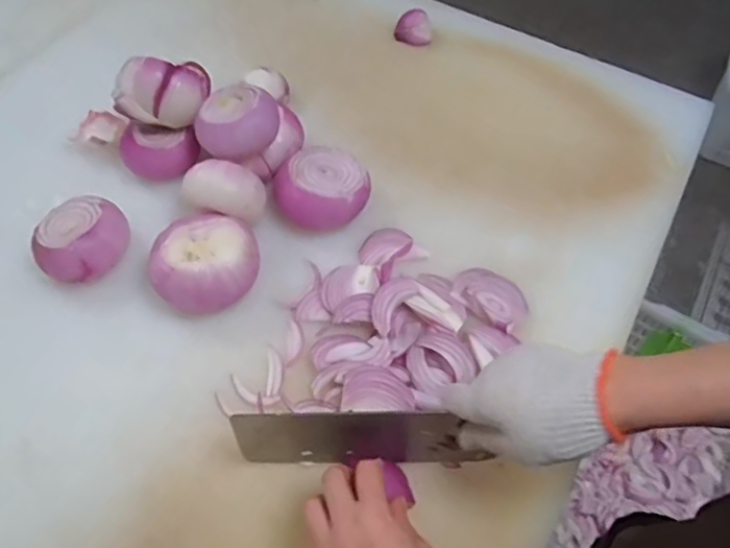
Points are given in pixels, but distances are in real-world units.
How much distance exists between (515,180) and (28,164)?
54.2 centimetres

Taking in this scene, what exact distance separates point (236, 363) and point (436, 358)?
18.3 centimetres

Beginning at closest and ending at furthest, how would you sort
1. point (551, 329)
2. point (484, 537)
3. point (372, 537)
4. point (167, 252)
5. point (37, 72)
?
1. point (372, 537)
2. point (484, 537)
3. point (167, 252)
4. point (551, 329)
5. point (37, 72)

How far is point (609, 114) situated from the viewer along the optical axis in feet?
2.422

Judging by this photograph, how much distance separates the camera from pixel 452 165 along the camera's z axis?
0.681 meters

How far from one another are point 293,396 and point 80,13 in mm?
597

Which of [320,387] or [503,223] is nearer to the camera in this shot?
[320,387]

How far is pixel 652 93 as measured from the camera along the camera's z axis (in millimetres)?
758

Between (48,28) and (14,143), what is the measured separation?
0.194 m

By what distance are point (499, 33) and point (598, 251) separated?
1.128 ft

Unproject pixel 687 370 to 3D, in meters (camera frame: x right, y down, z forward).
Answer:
(0.199, 0.059, 0.381)

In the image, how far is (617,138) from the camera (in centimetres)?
72.0

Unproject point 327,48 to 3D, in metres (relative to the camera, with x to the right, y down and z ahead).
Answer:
(-0.050, -0.304, 0.794)

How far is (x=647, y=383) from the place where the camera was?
1.271ft

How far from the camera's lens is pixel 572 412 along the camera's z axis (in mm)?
403

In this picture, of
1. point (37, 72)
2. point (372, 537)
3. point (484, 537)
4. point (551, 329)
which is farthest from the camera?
point (37, 72)

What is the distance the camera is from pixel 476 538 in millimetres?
487

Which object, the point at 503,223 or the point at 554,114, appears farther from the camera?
the point at 554,114

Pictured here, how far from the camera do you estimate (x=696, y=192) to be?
1.694 meters

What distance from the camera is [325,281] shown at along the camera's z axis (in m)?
0.582

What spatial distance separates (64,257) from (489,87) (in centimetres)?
52.1

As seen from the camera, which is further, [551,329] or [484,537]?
[551,329]

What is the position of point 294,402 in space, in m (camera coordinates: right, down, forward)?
(-0.062, 0.111, 0.532)
